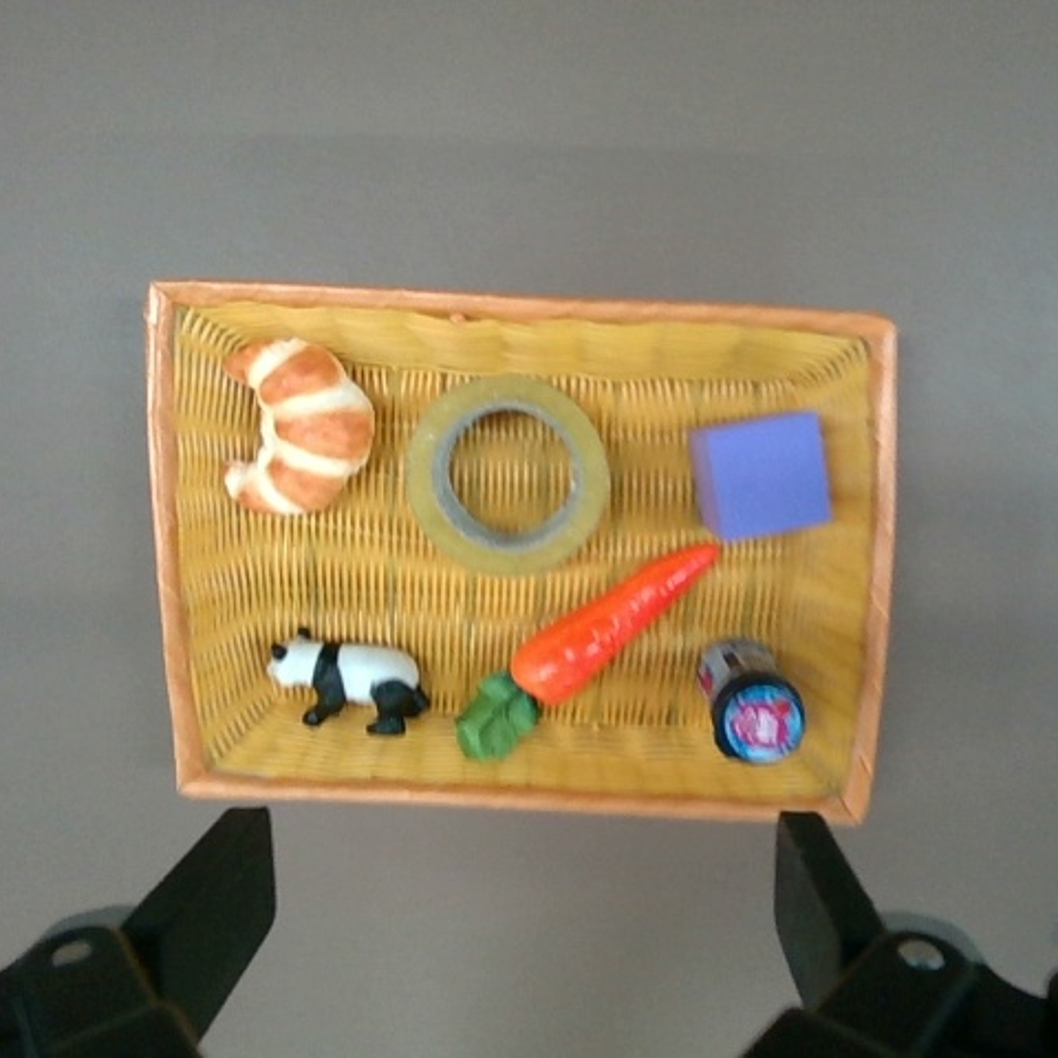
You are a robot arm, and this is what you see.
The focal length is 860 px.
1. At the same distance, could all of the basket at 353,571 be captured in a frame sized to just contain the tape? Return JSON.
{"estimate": "no"}
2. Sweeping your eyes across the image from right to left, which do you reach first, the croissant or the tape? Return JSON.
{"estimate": "the tape"}
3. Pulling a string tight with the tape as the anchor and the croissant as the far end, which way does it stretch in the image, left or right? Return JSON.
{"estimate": "left"}
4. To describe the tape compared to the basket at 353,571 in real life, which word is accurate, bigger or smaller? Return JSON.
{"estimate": "smaller"}
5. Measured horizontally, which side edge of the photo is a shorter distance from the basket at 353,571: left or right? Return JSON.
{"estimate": "left"}
